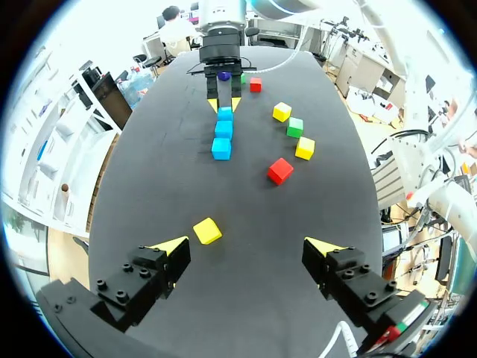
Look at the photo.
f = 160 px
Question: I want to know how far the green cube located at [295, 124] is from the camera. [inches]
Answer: About 11.7 inches

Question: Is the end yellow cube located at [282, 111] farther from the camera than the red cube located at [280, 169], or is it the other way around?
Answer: The end yellow cube

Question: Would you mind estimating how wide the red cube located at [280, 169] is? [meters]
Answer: About 0.040 meters

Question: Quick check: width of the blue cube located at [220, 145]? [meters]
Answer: About 0.036 meters

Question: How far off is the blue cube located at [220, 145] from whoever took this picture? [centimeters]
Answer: About 28.1 centimeters

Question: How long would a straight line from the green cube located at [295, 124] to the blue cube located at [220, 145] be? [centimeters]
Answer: About 15.8 centimeters

